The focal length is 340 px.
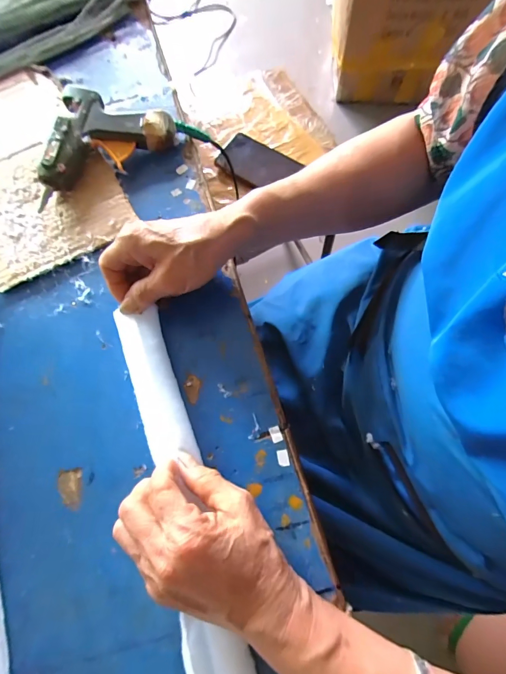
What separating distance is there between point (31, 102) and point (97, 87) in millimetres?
76

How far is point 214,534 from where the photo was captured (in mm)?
198

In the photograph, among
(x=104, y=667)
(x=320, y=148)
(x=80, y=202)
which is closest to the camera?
(x=104, y=667)

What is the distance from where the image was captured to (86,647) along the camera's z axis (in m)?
0.242

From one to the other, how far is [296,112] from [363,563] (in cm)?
70.3

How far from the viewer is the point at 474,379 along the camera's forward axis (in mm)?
172

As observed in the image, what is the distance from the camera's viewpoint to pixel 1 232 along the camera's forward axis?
1.104ft

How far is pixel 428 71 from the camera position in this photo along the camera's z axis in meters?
1.090

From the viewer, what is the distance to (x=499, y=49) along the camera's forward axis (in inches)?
7.98

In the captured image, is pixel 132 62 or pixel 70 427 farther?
pixel 132 62

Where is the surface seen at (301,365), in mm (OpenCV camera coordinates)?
(49, 29, 344)

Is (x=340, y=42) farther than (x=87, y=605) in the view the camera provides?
Yes

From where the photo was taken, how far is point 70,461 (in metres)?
0.279

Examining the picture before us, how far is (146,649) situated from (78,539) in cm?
8.9

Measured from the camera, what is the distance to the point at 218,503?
22.6 centimetres

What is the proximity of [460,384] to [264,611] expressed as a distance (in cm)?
16.9

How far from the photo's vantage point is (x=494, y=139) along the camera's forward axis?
193 millimetres

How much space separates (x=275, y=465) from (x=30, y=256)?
0.968 ft

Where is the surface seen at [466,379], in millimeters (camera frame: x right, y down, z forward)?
(110, 22, 177)

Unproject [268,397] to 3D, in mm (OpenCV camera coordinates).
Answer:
(13, 51, 286)

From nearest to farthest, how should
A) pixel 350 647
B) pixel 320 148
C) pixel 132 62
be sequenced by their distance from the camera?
pixel 350 647 → pixel 132 62 → pixel 320 148

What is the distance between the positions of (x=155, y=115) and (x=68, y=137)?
0.087 meters

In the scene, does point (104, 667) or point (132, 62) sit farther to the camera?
point (132, 62)
